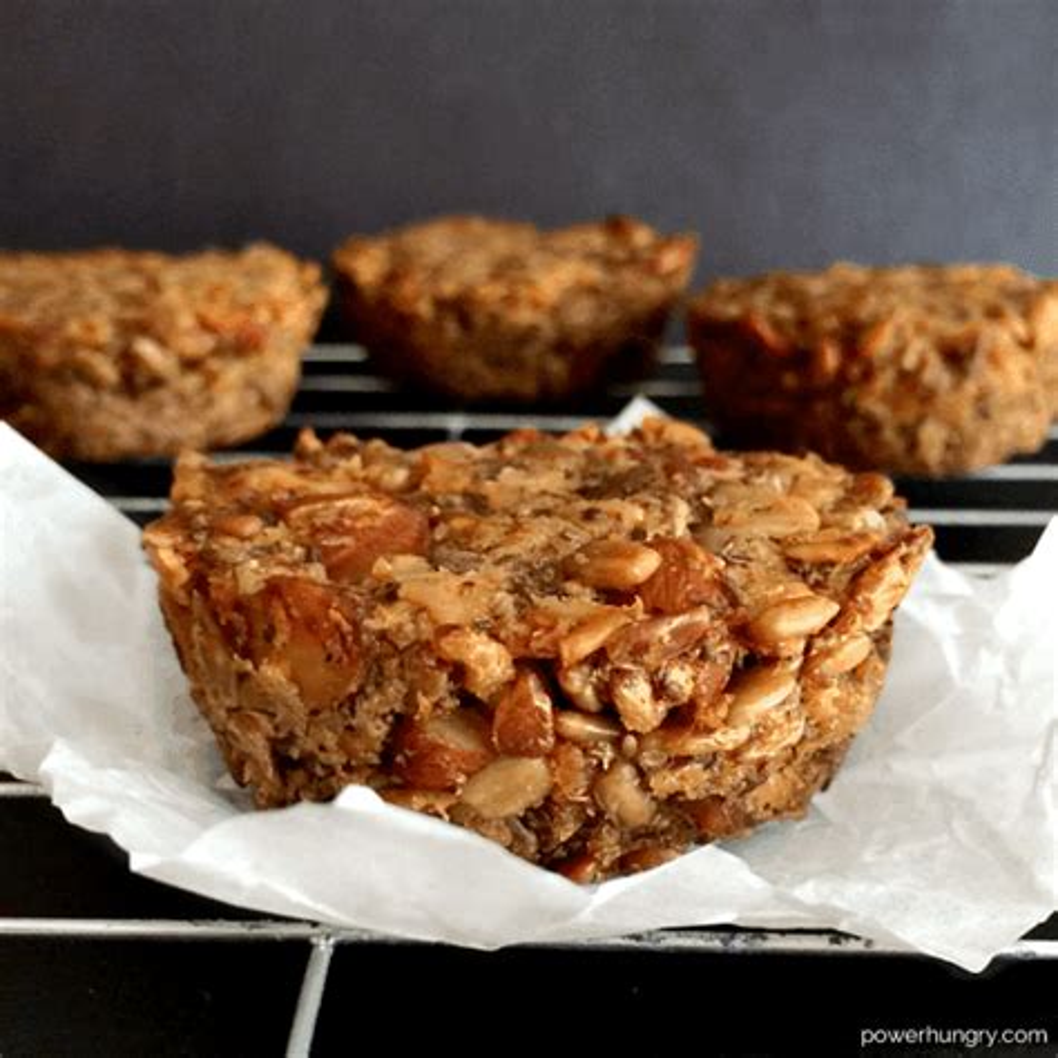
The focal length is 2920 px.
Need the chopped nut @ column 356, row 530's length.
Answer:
1.4 centimeters
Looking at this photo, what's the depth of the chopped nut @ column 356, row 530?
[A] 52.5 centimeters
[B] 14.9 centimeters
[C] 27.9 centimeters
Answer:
[C]
